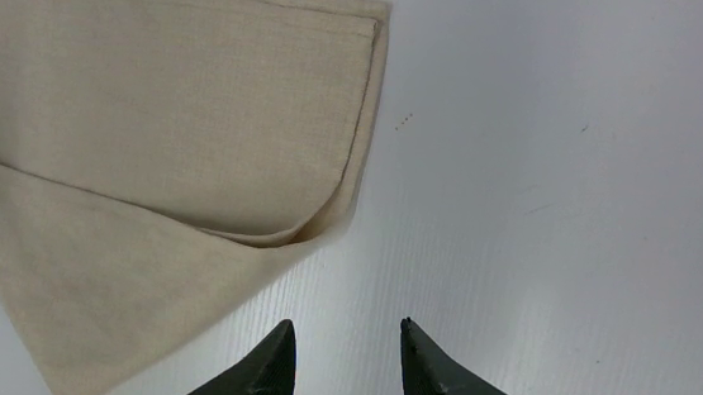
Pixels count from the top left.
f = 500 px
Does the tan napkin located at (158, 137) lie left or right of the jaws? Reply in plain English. Relative to the end effector, the tan napkin falls on the left.
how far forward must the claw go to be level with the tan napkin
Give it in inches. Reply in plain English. The approach-axis offset between the TCP and the tan napkin is 8.4 inches.
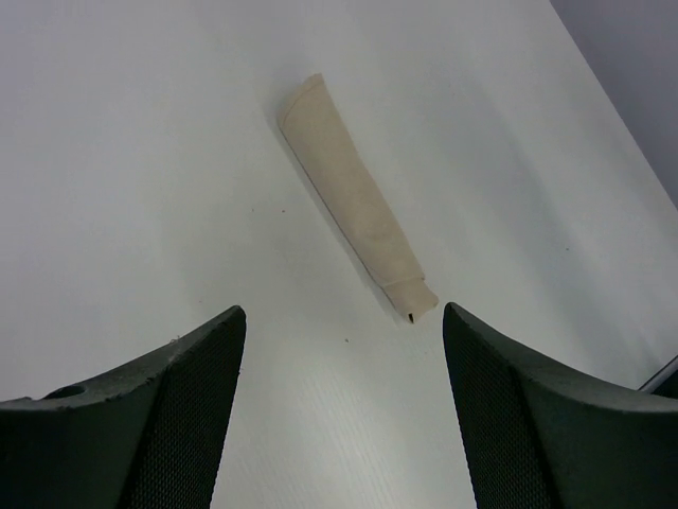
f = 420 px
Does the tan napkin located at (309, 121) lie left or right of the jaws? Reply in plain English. Relative to the end effector, the tan napkin falls on the left.
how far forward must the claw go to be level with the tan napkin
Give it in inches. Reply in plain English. The approach-axis offset between the TCP and the tan napkin is 10.9 inches.
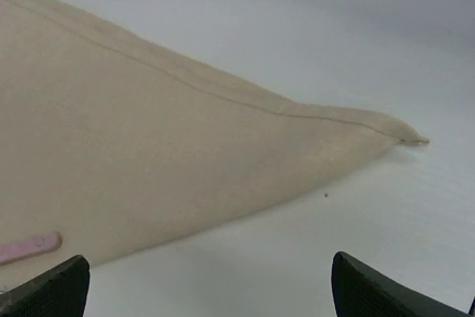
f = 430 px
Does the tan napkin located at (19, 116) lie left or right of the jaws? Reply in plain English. Relative to the end effector, the tan napkin falls on the left.
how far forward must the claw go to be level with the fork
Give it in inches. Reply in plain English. The approach-axis offset between the TCP and the fork is 3.5 inches.
